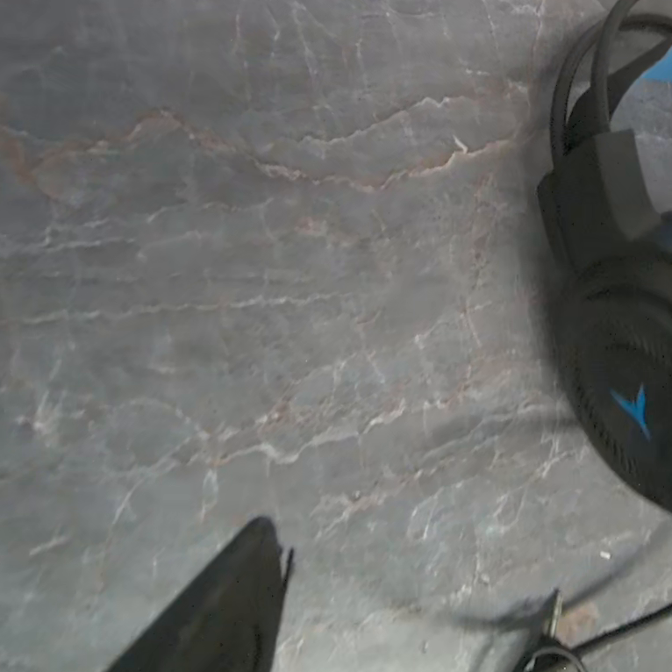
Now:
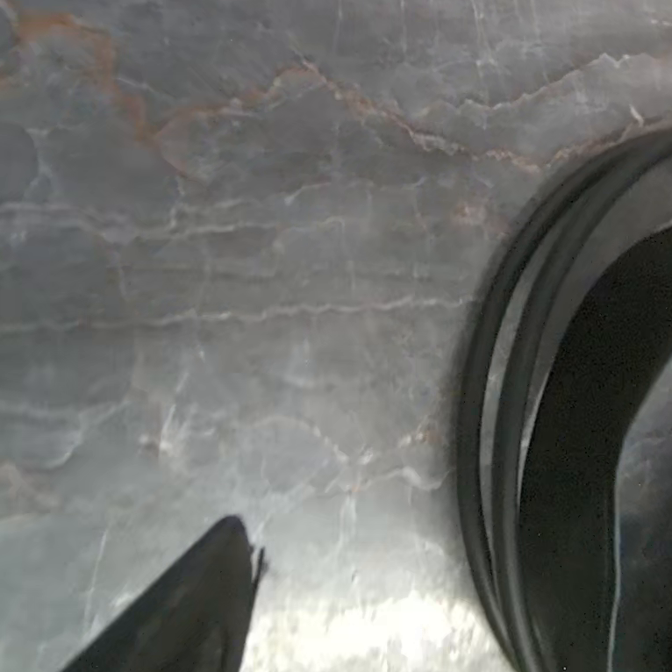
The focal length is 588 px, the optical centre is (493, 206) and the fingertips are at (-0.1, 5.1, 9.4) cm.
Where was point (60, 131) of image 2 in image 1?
out of view
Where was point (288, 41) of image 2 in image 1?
[147, 96]
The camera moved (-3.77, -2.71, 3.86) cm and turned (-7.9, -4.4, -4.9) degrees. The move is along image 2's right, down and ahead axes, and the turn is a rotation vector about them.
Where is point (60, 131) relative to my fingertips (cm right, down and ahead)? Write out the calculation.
Same point in image 1: out of view, so can't triangulate
Estimated depth ≈ 11.7 cm
Right of the camera = (x - centre x) · depth / focal length = (60 - 493) · 11.7 / 588 = -8.6 cm
Down from the camera = (y - centre y) · depth / focal length = (131 - 206) · 11.7 / 588 = -1.5 cm
Offset = (right, down, depth) - fingertips = (-8.6, -1.5, 11.7) - (-0.1, 5.1, 9.4) = (-8.5, -6.6, 2.3) cm
Would the fingertips close on that exact spot? no
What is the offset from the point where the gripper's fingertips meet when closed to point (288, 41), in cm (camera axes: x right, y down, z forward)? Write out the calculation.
Same point in image 1: (147, 96)
Lens distortion: small
Corrected for the turn = (147, 96) rotated by (7.9, 4.4, 4.9) degrees = (207, -12)
Disparity in x = 207 - 288 = -81 px
Pixels from centre = 207 - 493 = -286 px
Depth = (focal length · move right - pixels from centre · move ahead) / disparity = (588 · (-3.77) - (-286) · 3.86) / (-81) = (-2216.76 - (-1103.96)) / (-81) = -1112.8 / (-81) = 13.7 cm
Right of the camera ≈ -4.8 cm
Down from the camera ≈ -3.6 cm
Offset = (right, down, depth) - fingertips = (-4.8, -3.6, 13.7) - (-0.1, 5.1, 9.4) = (-4.7, -8.7, 4.3) cm
Would the fingertips close on that exact spot? no
